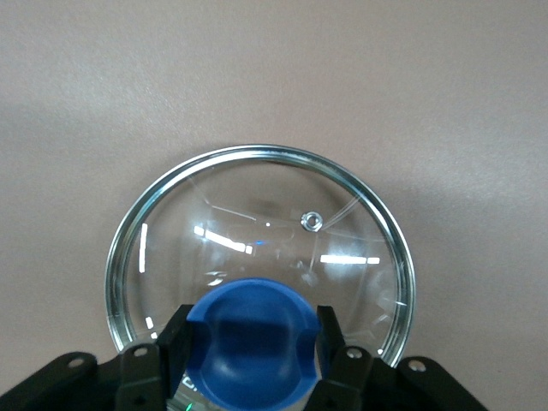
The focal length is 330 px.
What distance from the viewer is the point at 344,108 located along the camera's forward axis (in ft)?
0.640

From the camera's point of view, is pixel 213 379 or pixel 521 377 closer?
pixel 213 379

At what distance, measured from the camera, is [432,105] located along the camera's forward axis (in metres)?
0.198

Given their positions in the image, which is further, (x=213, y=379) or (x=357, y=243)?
(x=357, y=243)

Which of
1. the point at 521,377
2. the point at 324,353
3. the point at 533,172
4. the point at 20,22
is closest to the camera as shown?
the point at 324,353

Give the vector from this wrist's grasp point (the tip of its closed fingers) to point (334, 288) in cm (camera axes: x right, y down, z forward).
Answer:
(4.5, -1.5, 3.4)

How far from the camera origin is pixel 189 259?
0.192 m

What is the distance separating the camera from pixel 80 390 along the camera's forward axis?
0.100m

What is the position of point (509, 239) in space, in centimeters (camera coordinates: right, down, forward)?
(15.1, 2.0, 21.4)

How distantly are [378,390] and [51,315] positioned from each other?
0.653ft

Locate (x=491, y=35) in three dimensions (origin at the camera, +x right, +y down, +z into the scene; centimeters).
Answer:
(12.6, -10.2, 19.3)

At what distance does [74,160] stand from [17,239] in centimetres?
6.0

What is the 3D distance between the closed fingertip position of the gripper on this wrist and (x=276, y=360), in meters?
0.024

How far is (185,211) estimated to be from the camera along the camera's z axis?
0.188 metres

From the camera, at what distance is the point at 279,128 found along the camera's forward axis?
0.195 m

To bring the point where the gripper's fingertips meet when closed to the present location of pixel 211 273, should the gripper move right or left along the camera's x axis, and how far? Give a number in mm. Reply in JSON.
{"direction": "left", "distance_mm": 27}

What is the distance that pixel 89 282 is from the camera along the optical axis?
20.3cm

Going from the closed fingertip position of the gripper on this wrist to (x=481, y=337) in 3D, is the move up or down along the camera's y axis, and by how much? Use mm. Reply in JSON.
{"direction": "down", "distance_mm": 25}

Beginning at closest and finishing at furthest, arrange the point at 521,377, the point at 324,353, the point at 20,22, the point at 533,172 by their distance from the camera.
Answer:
1. the point at 324,353
2. the point at 20,22
3. the point at 533,172
4. the point at 521,377

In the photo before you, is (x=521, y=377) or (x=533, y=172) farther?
(x=521, y=377)

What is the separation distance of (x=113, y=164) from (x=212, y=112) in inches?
2.58

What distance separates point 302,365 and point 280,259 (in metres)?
0.066

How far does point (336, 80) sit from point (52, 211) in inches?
7.25

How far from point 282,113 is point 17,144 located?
0.500 ft

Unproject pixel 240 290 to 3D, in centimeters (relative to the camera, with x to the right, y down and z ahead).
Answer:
(-1.6, 3.5, 14.2)

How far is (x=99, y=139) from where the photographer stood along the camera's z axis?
0.190 meters

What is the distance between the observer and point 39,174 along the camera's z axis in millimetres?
191
